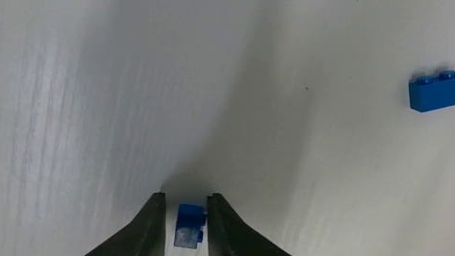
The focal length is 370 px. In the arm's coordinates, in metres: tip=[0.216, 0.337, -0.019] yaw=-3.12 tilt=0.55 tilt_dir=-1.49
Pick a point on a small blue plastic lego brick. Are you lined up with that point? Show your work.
Small blue plastic lego brick: at (443, 91)
Going straight down, the gripper lands at: (185, 202)
Error right in the image: about 0.090 m
Error up in the image: about 0.046 m
Image right, in the arm's axes = (cos(yaw), sin(yaw)) = (cos(-3.12), sin(-3.12)) = (-1.000, -0.022)
Image up, in the arm's axes = (-sin(yaw), cos(yaw)) = (0.022, -1.000)
Move = error right * image right + error up * image up = 0.090 * (-1.000, -0.022) + 0.046 * (0.022, -1.000) = (-0.089, -0.048) m
Target = tip + move = (0.216, 0.337) + (-0.089, -0.048) = (0.127, 0.289) m
Length of the move = sqrt((-0.089)^2 + (-0.048)^2) = 0.101 m
Lined up (within 0.02 m)? 0.101 >= 0.02, so no
